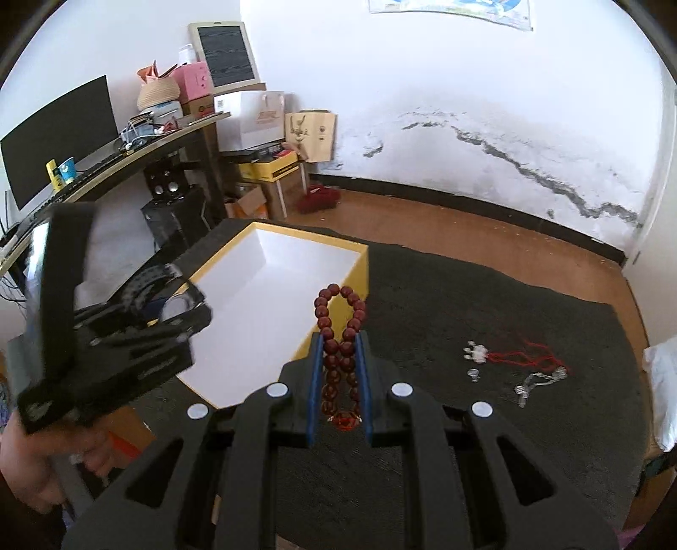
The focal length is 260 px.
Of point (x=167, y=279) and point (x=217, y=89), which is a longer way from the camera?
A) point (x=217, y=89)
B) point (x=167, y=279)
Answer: A
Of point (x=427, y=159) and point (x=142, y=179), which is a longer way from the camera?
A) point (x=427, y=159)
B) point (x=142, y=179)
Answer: A
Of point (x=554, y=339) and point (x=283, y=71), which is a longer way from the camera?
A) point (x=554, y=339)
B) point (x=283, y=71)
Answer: B
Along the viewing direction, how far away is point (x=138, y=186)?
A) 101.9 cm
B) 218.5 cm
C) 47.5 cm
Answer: A
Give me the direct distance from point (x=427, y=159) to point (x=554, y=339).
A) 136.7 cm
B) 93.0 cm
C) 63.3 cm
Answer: A
